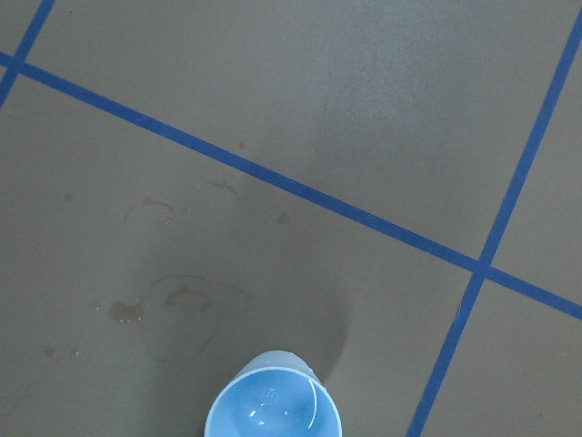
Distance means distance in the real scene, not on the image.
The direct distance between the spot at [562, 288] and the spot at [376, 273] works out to 14.4 cm.
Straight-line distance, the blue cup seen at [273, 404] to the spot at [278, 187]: 16.1 cm.
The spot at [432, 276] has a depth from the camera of 32.2 cm.
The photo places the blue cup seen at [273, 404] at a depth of 30.6 cm.
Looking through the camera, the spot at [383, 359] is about 31.8 cm away.
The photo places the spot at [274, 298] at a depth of 32.0 cm.
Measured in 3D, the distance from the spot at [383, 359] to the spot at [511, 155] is 18.7 cm.
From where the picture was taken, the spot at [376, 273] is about 32.2 cm away.
